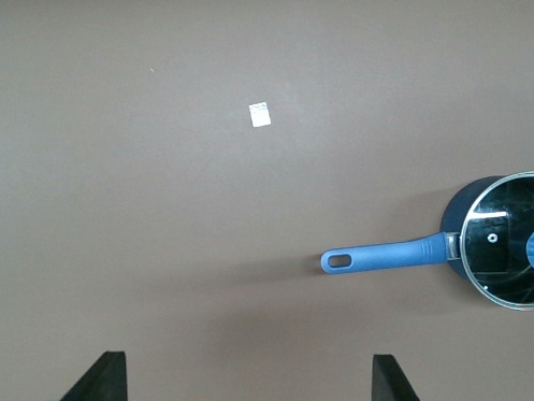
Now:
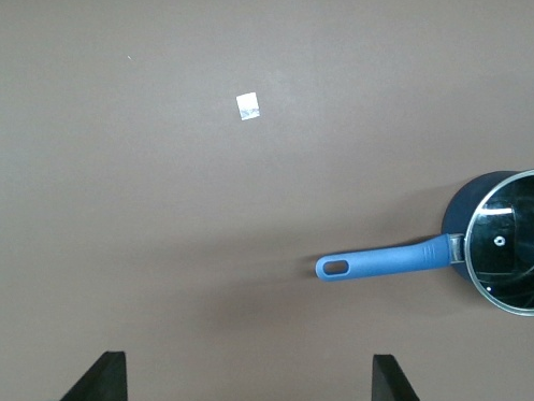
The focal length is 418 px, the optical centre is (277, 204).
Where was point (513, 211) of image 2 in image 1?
[506, 212]
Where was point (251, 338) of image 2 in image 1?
[260, 332]
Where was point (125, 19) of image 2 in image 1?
[149, 36]
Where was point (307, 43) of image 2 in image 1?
[314, 58]
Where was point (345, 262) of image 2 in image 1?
[348, 256]
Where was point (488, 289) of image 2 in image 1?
[484, 287]
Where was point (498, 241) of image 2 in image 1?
[491, 238]
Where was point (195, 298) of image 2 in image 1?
[207, 293]
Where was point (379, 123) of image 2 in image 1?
[381, 130]
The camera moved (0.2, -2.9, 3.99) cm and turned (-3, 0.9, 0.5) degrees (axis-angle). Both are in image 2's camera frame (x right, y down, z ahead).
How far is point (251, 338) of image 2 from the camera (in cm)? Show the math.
In image 1: (260, 332)
Lens distortion: small
Without the rotation = (260, 332) rotated by (3, -0.9, -0.5) degrees = (255, 309)
Disparity in y = 309 − 338 = -29 px
Pixels from centre = 309 − 204 = 105 px
Depth = (focal length × move down − pixels from centre × move ahead) ÷ disparity = (418 × (-2.9) − 105 × 3.99) ÷ (-29) = (-1212.2 − 418.95) ÷ (-29) = -1631.15 ÷ (-29) = 56.2 cm
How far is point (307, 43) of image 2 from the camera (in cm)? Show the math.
In image 1: (314, 58)
Lens distortion: small
Without the rotation = (314, 58) rotated by (3, -0.9, -0.5) degrees = (307, 33)
Disparity in y = 33 − 43 = -10 px
Pixels from centre = 33 − 204 = -171 px
Depth = (focal length × move down − pixels from centre × move ahead) ÷ disparity = (418 × (-2.9) − (-171) × 3.99) ÷ (-10) = (-1212.2 − (-682.29)) ÷ (-10) = -529.91 ÷ (-10) = 53.0 cm
